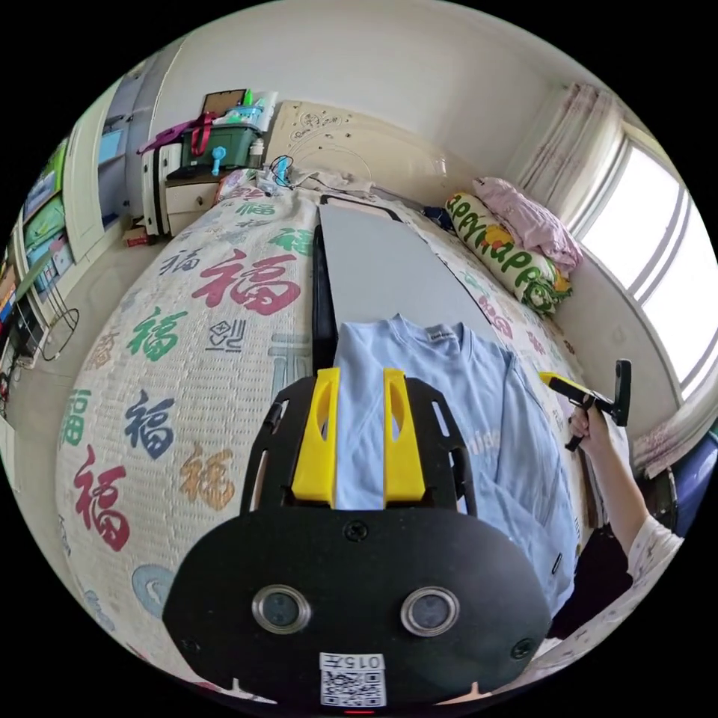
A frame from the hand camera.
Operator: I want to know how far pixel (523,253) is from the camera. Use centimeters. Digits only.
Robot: 110.5
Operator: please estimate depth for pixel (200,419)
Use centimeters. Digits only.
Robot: 26.9
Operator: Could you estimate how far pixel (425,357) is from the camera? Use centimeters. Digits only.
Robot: 46.2
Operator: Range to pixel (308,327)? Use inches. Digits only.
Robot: 17.6
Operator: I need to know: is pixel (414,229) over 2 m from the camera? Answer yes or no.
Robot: no
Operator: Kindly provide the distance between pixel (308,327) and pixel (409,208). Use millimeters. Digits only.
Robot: 2077
